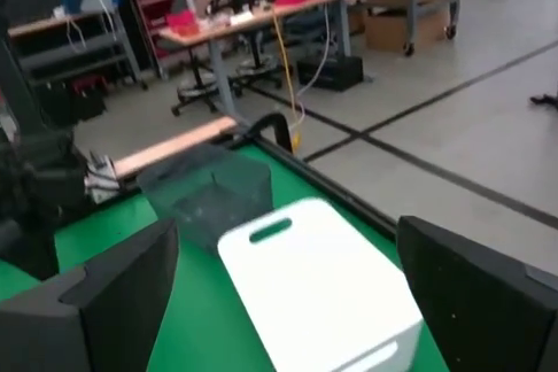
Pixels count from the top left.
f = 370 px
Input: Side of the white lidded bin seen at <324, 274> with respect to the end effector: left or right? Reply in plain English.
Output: Right for the white lidded bin seen at <324, 274>.
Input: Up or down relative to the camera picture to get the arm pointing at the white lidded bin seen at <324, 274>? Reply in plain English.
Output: Shift down.
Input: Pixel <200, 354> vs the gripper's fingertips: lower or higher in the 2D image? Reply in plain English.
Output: Pixel <200, 354> is lower in the 2D image.
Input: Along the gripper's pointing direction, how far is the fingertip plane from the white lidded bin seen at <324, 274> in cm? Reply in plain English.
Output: 23.8 centimetres forward.
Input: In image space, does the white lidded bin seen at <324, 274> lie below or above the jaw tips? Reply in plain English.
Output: The white lidded bin seen at <324, 274> appears below the jaw tips in the photo.
